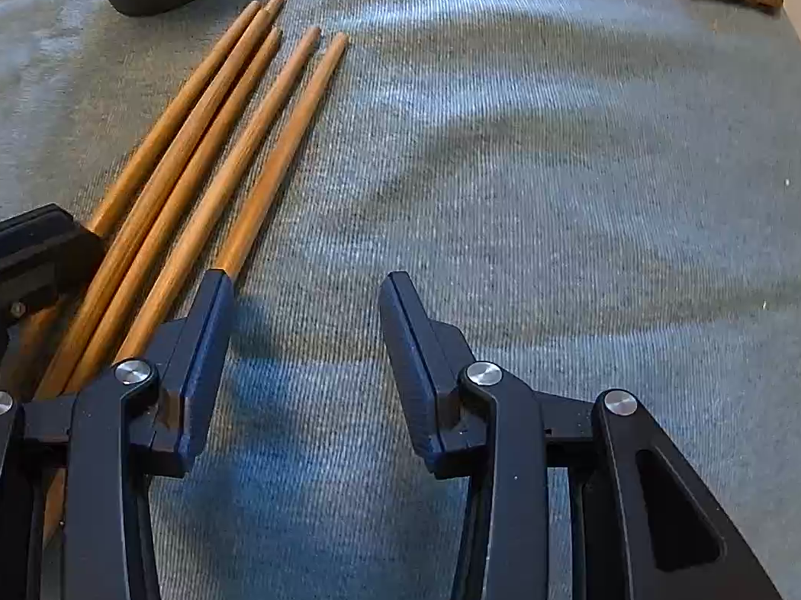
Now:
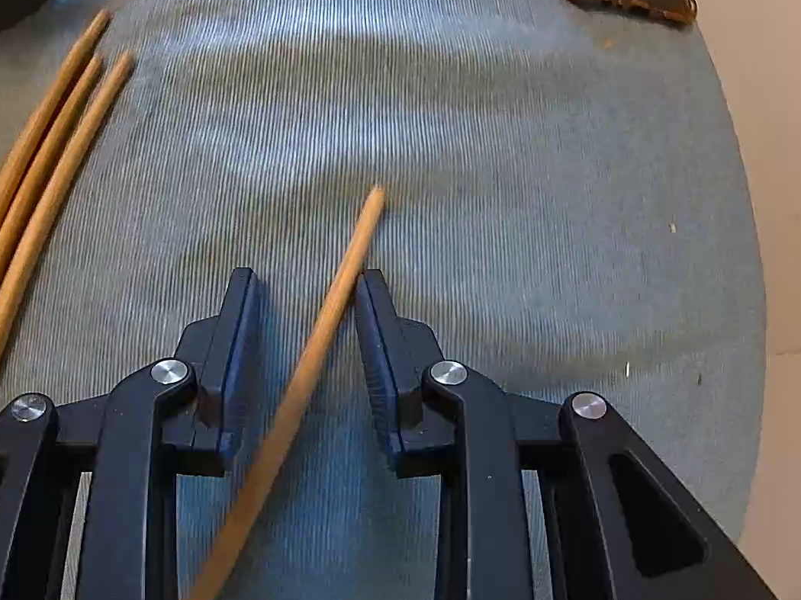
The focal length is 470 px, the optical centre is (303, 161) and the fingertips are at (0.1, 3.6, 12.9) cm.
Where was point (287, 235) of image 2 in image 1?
[469, 175]
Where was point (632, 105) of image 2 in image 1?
[741, 78]
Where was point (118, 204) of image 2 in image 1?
[315, 149]
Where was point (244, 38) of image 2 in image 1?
[416, 15]
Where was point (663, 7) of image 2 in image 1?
out of view
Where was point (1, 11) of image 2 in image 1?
out of view
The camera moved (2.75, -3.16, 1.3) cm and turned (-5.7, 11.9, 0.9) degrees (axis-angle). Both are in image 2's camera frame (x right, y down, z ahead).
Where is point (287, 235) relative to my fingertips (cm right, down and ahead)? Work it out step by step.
Same point in image 1: (469, 175)
Lens distortion: small
With the camera's turn undone = (469, 175) rotated by (5.7, -11.9, -0.9) degrees = (365, 127)
Shift in y = 127 - 235 = -108 px
Pixels from centre = 127 - 161 = -34 px
Depth = (focal length * move down - pixels from centre * move ahead) / shift = (470 * (-3.16) - (-34) * 1.3) / (-108) = (-1485.2 - (-44.2)) / (-108) = -1441 / (-108) = 13.3 cm
Right of the camera = (x - centre x) * depth / focal length = (287 - 303) * 13.3 / 470 = -0.5 cm
Down from the camera = (y - centre y) * depth / focal length = (235 - 161) * 13.3 / 470 = 2.1 cm
From the fingertips = (right, down, depth) - fingertips = (-0.5, 2.1, 13.3) - (0.1, 3.6, 12.9) = (-0.6, -1.5, 0.4) cm
Between the fingers? maybe
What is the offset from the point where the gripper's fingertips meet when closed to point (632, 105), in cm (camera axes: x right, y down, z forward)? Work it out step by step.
Same point in image 1: (741, 78)
Lens distortion: too large to triangulate
Depth ~ 15.0 cm
Right of the camera ~ 12.9 cm
Down from the camera ~ -2.2 cm
From the fingertips = (right, down, depth) - fingertips = (12.9, -2.2, 15.0) - (0.1, 3.6, 12.9) = (12.8, -5.8, 2.1) cm
Between the fingers? no
